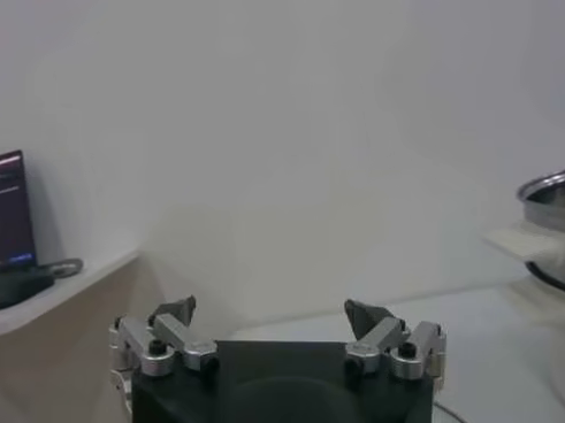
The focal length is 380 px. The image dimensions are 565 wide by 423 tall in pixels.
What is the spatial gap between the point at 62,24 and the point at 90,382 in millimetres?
785

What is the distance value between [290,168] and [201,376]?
0.595 metres

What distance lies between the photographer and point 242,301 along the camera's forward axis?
2.538 feet

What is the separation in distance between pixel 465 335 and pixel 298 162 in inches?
15.43

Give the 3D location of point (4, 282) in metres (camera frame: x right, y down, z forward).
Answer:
(-0.400, 0.101, 0.513)

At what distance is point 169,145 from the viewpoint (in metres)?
0.740

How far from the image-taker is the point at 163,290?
790 millimetres

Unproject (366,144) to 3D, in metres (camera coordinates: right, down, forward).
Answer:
(0.151, -0.122, 0.701)

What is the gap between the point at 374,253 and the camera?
0.729m

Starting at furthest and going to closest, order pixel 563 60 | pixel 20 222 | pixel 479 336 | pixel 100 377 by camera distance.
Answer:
pixel 100 377, pixel 20 222, pixel 563 60, pixel 479 336

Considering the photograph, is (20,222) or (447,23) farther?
(20,222)

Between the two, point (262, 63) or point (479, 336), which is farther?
point (262, 63)

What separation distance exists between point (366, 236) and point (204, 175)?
1.098 ft

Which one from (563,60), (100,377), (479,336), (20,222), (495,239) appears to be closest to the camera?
(495,239)

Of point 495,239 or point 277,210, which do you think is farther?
point 277,210

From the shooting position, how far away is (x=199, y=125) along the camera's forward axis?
72.8 centimetres

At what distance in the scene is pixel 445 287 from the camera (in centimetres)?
72.1

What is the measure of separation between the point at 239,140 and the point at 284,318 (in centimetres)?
36.5

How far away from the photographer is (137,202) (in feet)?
2.514

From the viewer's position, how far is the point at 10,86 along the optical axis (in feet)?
2.492

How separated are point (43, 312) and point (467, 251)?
699 millimetres

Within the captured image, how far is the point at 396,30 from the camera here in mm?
667

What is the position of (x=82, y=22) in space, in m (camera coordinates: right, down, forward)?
(-0.399, -0.376, 0.723)
